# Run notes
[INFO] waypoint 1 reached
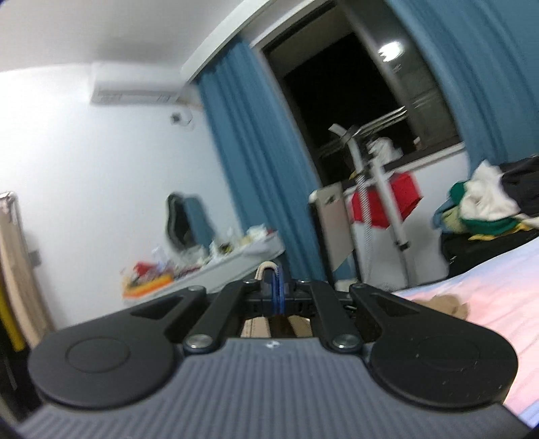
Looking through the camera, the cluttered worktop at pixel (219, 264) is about 1.47 meters away.
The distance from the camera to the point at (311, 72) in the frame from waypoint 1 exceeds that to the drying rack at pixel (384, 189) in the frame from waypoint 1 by 0.93 meters.
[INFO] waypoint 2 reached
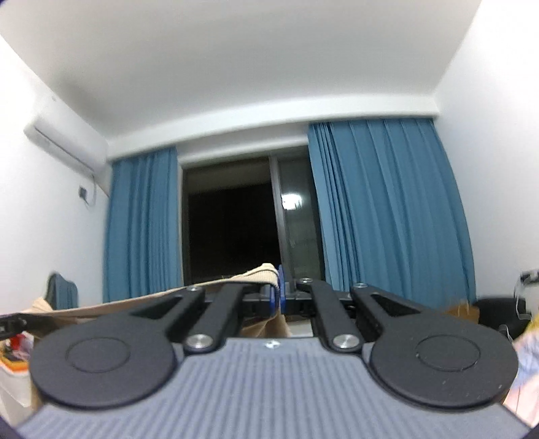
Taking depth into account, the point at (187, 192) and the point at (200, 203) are 0.19 meters apart.
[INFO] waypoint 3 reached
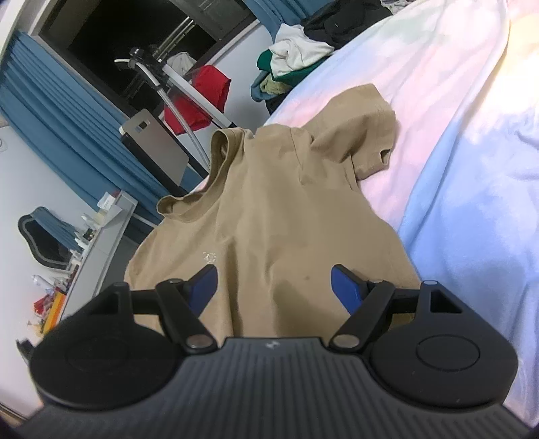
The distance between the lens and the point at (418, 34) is 0.28 meters.
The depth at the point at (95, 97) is 1.37 meters.
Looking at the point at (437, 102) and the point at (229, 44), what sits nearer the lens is the point at (437, 102).
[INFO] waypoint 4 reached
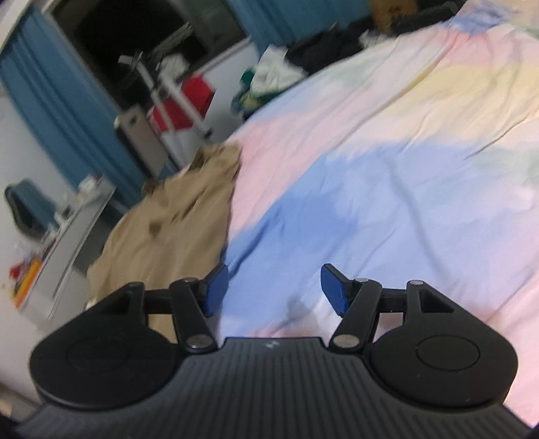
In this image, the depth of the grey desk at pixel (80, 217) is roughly 1.29 meters.
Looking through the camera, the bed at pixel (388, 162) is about 0.28 meters away.
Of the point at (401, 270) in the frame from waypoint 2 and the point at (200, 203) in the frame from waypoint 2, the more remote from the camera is the point at (200, 203) in the frame from waypoint 2.
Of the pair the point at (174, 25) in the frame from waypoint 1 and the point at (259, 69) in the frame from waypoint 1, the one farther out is the point at (259, 69) in the frame from waypoint 1.
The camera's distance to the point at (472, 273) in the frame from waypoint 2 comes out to 1.58 meters.
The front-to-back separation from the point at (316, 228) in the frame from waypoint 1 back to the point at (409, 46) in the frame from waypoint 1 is 0.27 meters.
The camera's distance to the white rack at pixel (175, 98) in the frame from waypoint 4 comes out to 1.04 meters.
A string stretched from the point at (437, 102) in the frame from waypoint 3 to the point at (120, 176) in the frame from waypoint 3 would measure 2.12 meters.
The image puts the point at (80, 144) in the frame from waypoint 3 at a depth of 1.51 meters.
